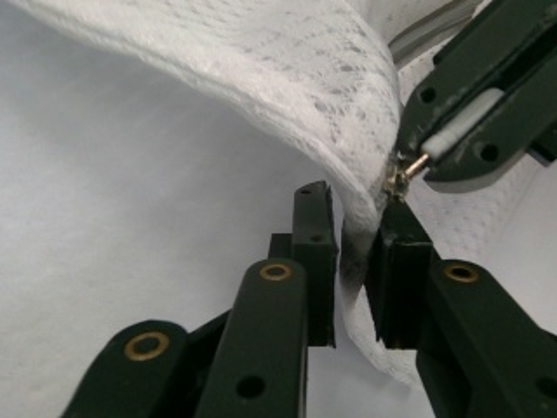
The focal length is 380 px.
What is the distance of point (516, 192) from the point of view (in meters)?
0.158

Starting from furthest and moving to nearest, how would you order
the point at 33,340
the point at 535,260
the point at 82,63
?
the point at 535,260 → the point at 82,63 → the point at 33,340

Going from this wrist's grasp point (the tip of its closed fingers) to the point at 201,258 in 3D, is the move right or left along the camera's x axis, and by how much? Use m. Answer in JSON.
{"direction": "left", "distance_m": 0.041}

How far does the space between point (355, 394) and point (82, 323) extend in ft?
0.265

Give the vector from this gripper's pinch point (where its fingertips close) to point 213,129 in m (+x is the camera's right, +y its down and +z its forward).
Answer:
(-0.039, -0.027, 0.012)

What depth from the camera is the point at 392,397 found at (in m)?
0.118

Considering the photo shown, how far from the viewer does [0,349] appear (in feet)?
0.308

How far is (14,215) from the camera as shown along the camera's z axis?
0.102m

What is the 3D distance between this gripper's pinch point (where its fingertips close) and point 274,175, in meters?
0.028

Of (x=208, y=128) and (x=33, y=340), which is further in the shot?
(x=208, y=128)

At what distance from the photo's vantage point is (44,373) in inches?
3.72

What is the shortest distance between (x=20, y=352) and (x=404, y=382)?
0.107m

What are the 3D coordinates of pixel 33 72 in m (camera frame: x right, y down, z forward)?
(-0.070, -0.039, 0.113)

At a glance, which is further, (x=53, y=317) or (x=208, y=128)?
(x=208, y=128)

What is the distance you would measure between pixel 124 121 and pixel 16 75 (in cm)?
3.0

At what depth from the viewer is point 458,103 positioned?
77 millimetres

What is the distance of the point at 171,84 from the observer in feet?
0.401

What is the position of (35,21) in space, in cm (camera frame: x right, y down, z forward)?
(-7.1, -5.5, 11.6)

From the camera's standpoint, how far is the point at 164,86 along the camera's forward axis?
0.399 feet

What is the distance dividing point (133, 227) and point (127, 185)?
1.2 centimetres

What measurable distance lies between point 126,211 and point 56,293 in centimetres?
2.7

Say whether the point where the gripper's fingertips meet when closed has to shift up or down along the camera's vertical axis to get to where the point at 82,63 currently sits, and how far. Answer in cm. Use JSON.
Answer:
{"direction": "up", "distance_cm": 4.5}

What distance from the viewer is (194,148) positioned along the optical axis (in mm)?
119

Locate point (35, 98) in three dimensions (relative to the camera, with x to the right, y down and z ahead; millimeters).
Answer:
(-68, -31, 111)

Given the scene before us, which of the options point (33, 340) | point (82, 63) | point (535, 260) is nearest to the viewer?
point (33, 340)

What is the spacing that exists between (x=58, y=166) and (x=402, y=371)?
0.119 metres
